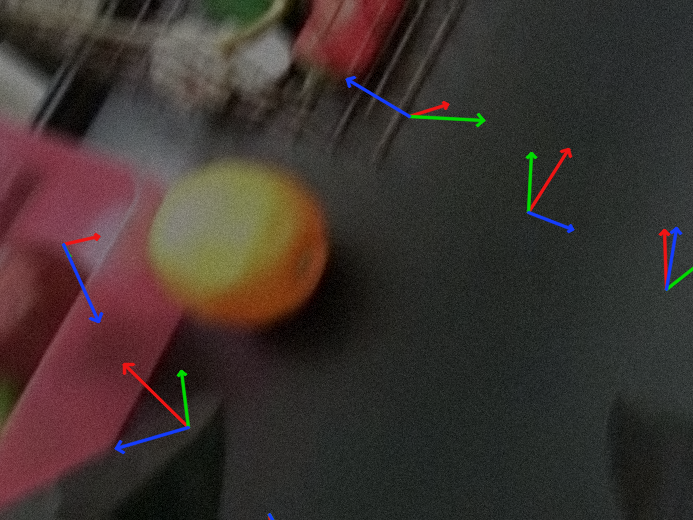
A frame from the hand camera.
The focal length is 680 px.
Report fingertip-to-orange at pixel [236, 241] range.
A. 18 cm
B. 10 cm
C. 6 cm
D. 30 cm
A
